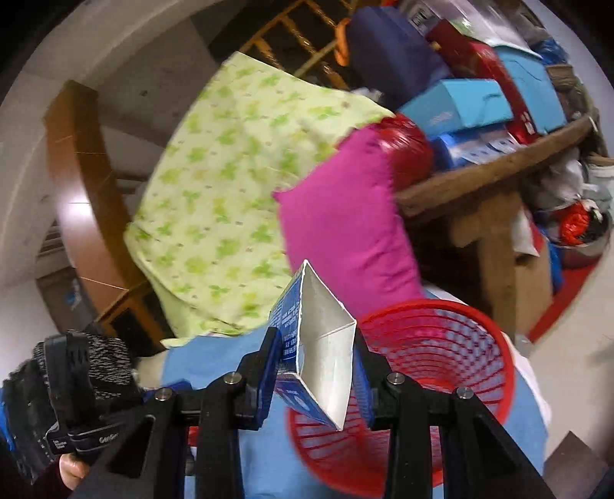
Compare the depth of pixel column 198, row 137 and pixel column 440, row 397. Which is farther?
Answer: Pixel column 198, row 137.
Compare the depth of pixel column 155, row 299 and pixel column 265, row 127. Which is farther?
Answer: Pixel column 155, row 299.
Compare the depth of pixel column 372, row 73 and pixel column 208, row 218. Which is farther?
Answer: Pixel column 208, row 218.
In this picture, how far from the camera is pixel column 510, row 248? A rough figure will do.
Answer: 0.42 metres.
